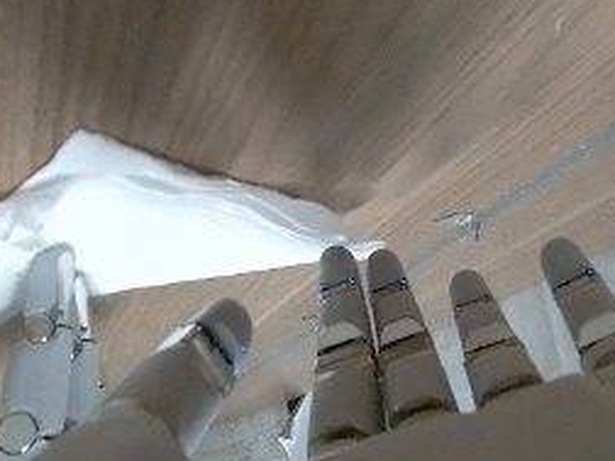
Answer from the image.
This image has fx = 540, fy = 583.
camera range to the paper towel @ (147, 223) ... 0.196 m.
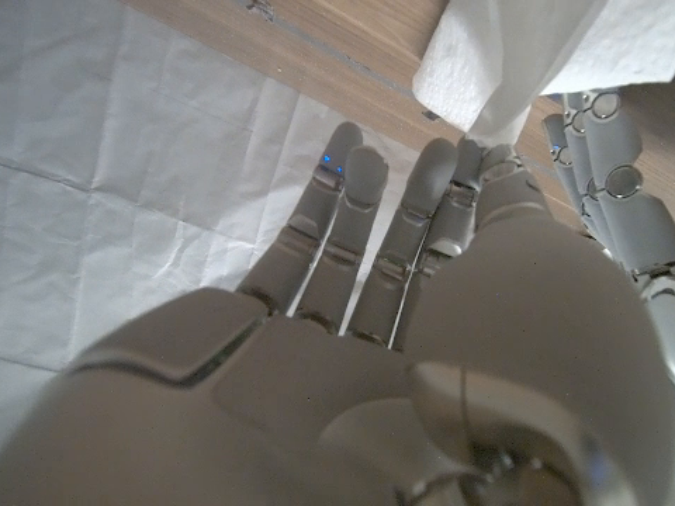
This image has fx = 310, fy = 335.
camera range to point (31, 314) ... 0.595 m.
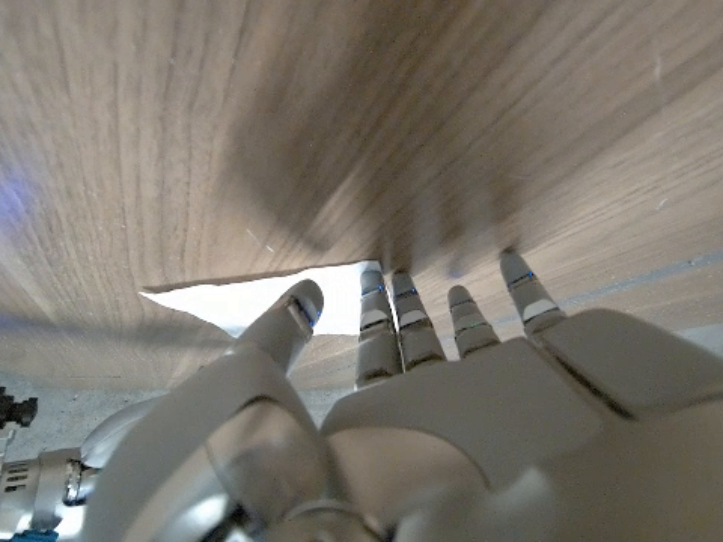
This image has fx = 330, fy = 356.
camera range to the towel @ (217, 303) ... 0.234 m.
